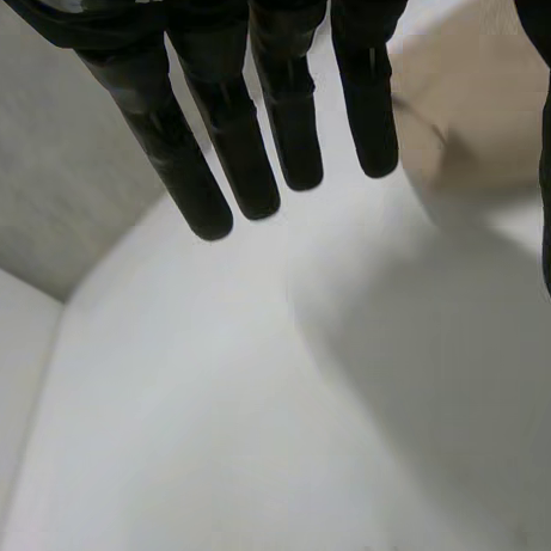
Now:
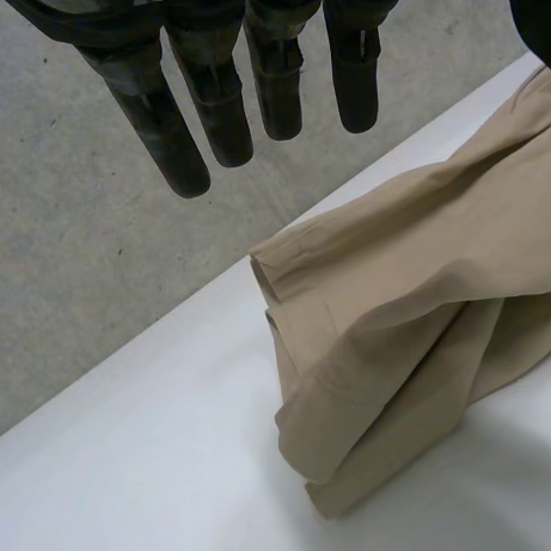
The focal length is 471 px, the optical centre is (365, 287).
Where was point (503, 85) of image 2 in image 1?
out of view
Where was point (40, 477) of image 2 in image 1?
[167, 271]
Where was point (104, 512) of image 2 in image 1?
[234, 294]
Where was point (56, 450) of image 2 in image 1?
[175, 248]
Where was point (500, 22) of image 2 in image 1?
out of view
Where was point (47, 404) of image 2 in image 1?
[153, 212]
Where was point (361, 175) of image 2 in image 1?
out of view
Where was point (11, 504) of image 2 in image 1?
[151, 293]
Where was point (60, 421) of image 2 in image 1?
[170, 225]
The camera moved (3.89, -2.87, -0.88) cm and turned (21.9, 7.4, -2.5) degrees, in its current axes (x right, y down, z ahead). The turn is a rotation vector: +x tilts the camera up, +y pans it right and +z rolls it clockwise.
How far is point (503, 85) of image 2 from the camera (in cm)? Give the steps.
In image 1: out of view, so can't triangulate
Depth ≈ 78.2 cm
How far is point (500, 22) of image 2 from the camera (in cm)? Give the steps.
In image 1: out of view, so can't triangulate
Depth ≈ 82.3 cm
